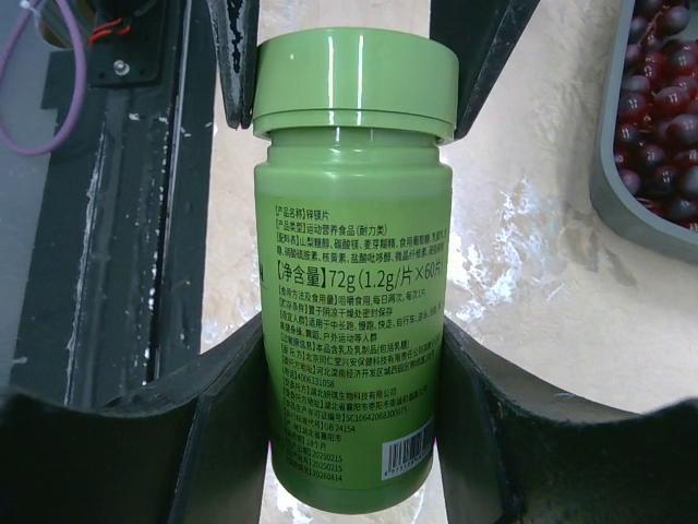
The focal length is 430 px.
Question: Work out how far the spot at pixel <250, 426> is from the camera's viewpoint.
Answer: Roughly 0.103 meters.

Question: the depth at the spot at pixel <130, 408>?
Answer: The depth is 0.063 meters.

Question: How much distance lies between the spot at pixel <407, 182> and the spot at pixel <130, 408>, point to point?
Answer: They're about 0.063 meters apart.

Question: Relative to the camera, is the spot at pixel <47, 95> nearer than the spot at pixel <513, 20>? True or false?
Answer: false

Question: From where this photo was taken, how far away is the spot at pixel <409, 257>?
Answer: The camera is 0.093 meters from the spot at pixel <409, 257>.

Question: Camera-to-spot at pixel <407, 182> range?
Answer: About 0.088 meters.

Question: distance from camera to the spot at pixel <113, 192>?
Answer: Estimated at 0.376 meters.

